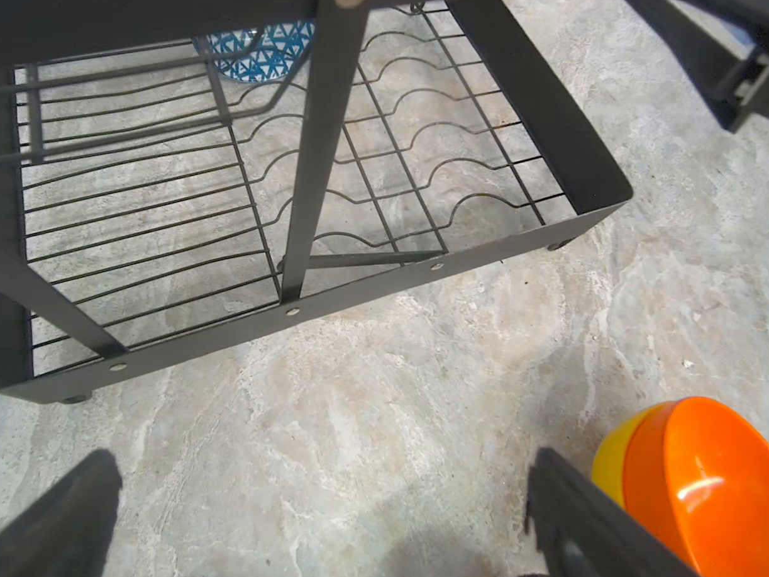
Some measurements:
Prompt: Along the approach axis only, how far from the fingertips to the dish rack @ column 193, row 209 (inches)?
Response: About 9.3 in.

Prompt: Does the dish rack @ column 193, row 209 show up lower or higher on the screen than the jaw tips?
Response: Higher.

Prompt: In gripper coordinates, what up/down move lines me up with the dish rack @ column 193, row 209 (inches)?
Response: 1.8 in down.

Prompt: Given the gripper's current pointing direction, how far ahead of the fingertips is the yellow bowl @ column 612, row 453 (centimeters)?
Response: About 10.1 cm.

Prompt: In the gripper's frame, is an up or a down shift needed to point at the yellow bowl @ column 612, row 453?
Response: Down.

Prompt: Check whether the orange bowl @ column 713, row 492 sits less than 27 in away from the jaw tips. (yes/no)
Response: Yes.

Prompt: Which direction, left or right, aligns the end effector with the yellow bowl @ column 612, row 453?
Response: Right.

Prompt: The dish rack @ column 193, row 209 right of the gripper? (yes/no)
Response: No.

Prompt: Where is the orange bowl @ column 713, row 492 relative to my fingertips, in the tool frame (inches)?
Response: 9.2 in to the right / 6.1 in down / 3.7 in forward.

